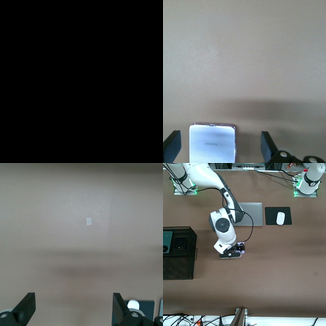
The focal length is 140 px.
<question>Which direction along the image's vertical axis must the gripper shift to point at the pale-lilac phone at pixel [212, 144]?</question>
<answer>down</answer>
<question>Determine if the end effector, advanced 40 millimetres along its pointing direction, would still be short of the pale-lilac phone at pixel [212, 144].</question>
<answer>yes</answer>
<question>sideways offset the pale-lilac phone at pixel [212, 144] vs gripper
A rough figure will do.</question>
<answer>18 millimetres left</answer>
